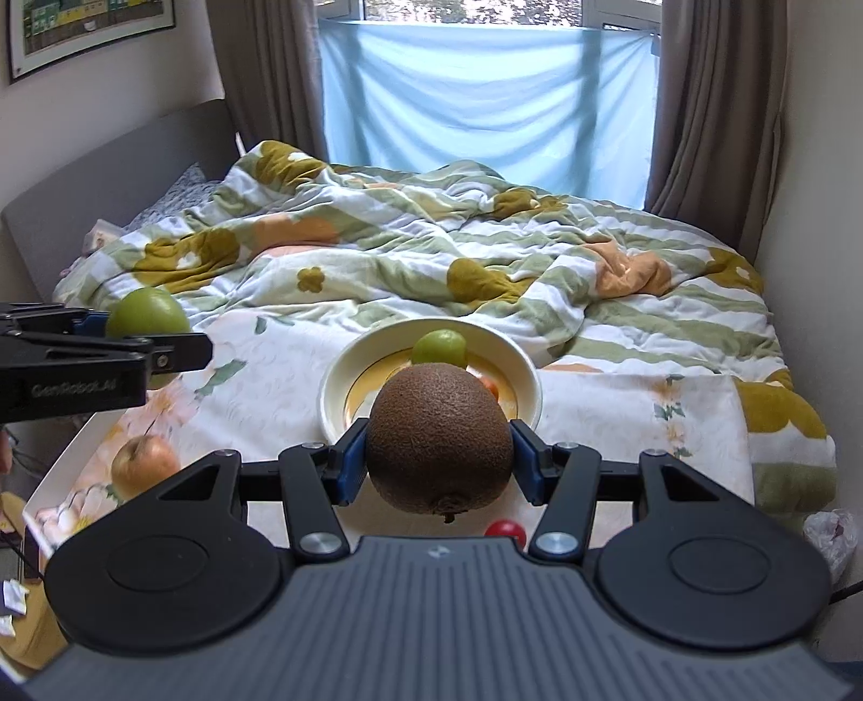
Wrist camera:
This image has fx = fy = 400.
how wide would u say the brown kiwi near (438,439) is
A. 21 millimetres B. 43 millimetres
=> B.
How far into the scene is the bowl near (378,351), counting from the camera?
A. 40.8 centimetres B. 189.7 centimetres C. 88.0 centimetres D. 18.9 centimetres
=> A.
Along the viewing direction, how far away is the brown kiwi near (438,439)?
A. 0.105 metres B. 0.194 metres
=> A.
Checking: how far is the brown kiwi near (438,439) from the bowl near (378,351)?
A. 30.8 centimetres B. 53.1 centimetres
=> A.
